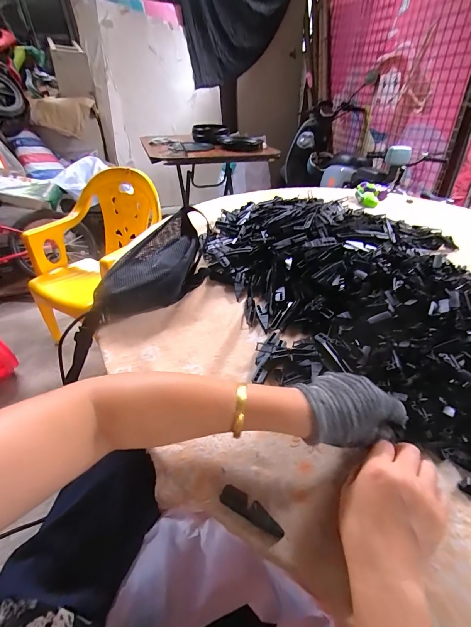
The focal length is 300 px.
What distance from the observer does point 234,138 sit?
7.000 feet

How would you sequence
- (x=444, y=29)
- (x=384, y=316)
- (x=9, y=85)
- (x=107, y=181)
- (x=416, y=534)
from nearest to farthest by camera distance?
(x=416, y=534) → (x=384, y=316) → (x=107, y=181) → (x=9, y=85) → (x=444, y=29)

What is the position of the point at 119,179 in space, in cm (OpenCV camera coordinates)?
(-50.9, -58.4, 130.7)

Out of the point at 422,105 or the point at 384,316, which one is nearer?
the point at 384,316

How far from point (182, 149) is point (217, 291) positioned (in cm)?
162.7

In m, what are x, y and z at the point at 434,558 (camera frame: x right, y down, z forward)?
(0.177, 0.218, 0.266)

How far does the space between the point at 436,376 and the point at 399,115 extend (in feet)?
8.499

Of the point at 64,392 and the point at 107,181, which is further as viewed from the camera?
the point at 107,181

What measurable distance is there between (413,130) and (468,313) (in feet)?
7.702

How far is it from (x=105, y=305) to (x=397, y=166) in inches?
83.06

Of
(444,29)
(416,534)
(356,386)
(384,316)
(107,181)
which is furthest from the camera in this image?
(444,29)

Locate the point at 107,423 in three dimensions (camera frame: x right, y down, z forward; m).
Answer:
(-0.114, 0.098, 0.265)

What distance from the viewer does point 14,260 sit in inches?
63.85

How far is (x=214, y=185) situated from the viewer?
92.57 inches

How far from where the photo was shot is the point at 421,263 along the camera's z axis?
460 millimetres

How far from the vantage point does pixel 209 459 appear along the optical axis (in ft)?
1.090

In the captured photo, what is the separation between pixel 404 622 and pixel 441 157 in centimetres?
251.7

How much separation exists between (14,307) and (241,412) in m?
1.857

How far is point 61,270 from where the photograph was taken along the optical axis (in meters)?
1.356

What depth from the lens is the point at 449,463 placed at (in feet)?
1.077

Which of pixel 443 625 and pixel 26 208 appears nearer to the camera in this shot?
pixel 443 625

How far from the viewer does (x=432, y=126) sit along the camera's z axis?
1.977 meters

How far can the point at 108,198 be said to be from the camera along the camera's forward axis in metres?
1.357
